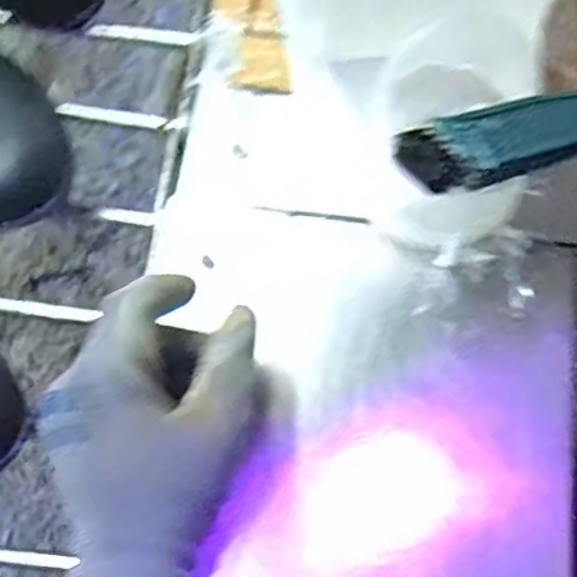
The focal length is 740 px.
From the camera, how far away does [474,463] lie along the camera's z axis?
0.380 metres

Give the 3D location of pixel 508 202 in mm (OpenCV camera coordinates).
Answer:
(130, -50, 431)

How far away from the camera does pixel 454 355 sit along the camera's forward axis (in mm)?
402

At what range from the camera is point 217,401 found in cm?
32.9

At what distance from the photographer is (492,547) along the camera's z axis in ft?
1.190

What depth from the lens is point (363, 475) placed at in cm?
38.1

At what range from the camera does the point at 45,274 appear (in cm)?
71.5

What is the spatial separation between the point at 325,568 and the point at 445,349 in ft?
0.439

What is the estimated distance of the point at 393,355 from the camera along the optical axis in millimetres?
405

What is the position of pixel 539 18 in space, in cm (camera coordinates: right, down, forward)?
(13.5, -14.2, 40.0)

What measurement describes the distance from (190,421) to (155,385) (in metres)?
0.022

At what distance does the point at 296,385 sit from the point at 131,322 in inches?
4.33

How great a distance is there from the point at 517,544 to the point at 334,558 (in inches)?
3.74

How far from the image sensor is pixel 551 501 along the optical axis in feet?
1.206

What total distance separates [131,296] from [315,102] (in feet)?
0.624

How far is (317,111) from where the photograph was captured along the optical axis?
0.457 m

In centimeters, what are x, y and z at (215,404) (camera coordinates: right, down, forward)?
(-3.1, 5.2, 32.9)

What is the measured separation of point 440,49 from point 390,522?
24.6 cm
